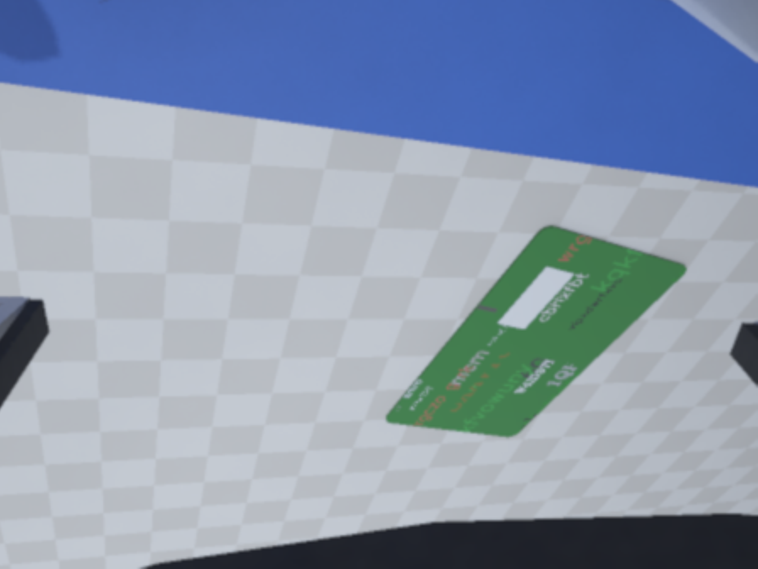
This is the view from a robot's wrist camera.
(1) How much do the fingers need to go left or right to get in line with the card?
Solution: Right by 51 millimeters
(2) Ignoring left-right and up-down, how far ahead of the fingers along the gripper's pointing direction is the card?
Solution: 84 millimeters
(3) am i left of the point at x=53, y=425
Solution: No
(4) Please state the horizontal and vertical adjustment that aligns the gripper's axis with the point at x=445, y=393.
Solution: Right by 27 millimeters, down by 85 millimeters
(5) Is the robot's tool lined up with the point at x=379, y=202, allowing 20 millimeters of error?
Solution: Yes
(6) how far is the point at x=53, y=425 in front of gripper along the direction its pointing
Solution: 62 millimeters
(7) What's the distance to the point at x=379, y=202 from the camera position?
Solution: 152 millimeters
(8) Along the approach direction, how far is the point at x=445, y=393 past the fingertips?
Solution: 86 millimeters
